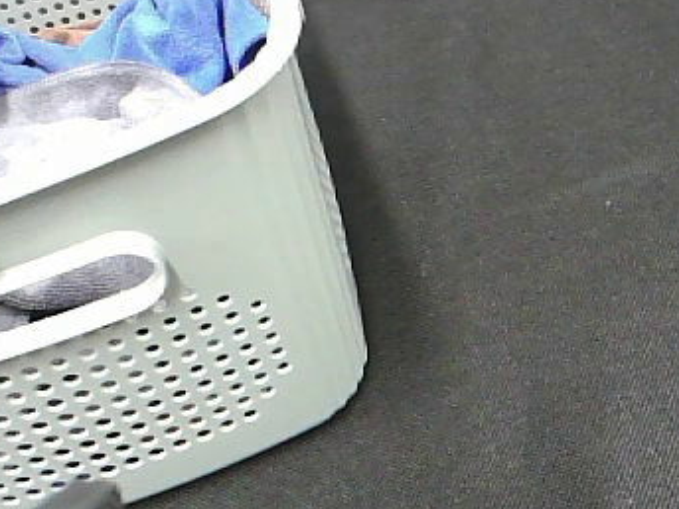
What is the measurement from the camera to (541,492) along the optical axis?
0.399 meters

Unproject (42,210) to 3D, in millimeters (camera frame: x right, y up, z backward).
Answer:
(-89, 13, -304)

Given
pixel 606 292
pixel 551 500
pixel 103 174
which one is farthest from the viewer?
pixel 606 292

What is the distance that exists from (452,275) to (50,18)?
1.065 ft

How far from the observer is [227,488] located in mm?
434

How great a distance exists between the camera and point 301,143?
13.78 inches

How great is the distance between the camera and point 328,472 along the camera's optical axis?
0.428 meters

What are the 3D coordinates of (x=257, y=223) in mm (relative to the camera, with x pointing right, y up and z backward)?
(-29, 11, -346)

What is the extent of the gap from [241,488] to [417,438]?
0.081 metres

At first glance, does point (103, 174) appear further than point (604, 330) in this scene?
No

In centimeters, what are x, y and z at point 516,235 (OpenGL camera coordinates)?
(9.2, 1.0, -50.1)

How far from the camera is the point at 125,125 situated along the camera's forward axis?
483 millimetres

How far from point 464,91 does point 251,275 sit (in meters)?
0.274

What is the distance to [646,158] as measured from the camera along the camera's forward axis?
0.519m

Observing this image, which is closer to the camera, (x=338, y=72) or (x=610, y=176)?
(x=610, y=176)

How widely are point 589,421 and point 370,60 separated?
0.999 feet

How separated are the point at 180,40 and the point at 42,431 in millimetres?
229

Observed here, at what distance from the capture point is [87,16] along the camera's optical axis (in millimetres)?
647

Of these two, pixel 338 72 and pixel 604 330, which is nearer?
pixel 604 330

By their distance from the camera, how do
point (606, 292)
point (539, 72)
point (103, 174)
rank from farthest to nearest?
1. point (539, 72)
2. point (606, 292)
3. point (103, 174)

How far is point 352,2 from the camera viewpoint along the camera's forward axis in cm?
67.9

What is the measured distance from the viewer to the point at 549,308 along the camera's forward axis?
18.26 inches

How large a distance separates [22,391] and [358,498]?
0.144 metres
